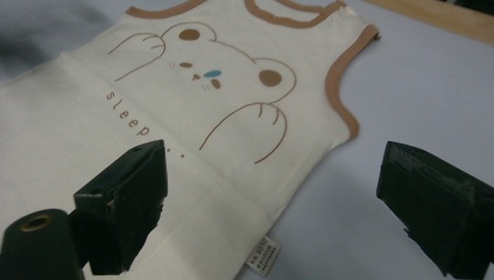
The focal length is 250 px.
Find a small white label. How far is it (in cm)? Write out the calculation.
Pixel: (263, 256)
Opposite edges: (254, 249), (273, 261)
Size in the image = √((273 - 254)² + (261 - 249)²) = 22 px
Real size ≈ 1.2 cm
Distance = focal length · real size / size in the image = 250 · 1.2 / 22 = 13.6 cm
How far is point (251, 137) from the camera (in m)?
0.19
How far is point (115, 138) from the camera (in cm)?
19.8
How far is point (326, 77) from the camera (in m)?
0.23
